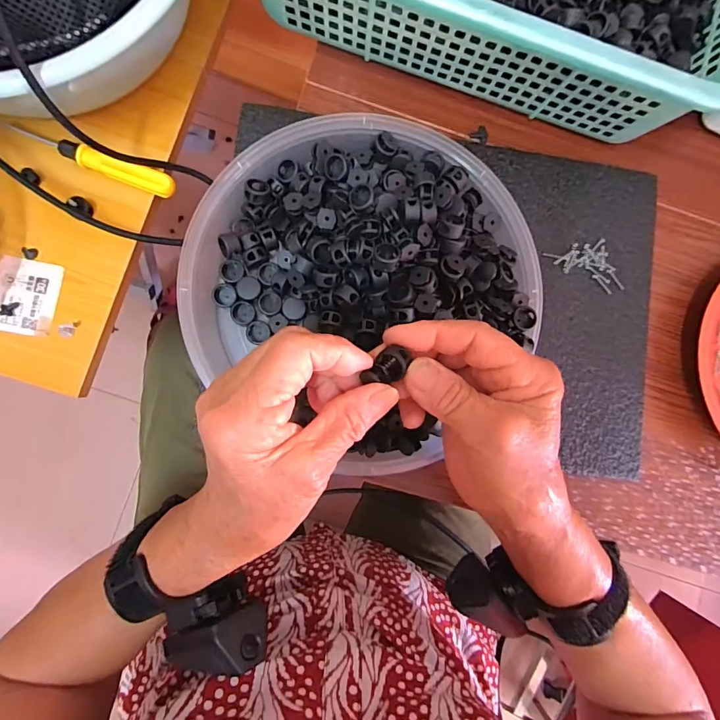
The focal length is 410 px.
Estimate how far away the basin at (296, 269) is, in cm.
28.8
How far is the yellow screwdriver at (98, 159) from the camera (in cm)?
33.4
